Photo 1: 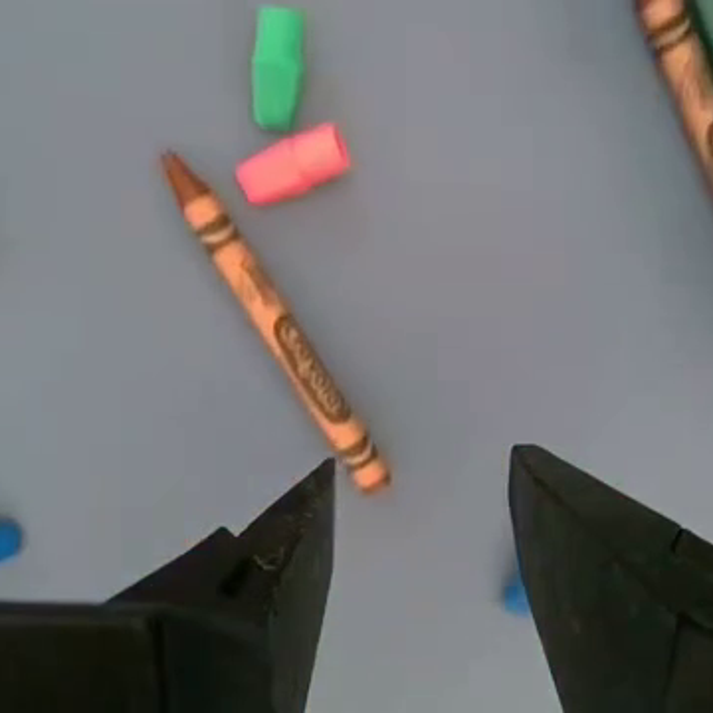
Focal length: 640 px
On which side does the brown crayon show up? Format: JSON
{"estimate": "left"}
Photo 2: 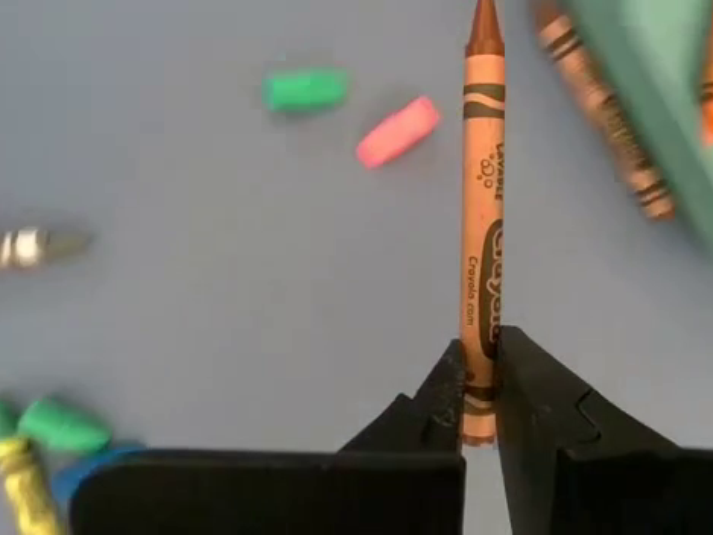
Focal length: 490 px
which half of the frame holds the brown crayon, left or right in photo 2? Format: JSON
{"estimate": "right"}
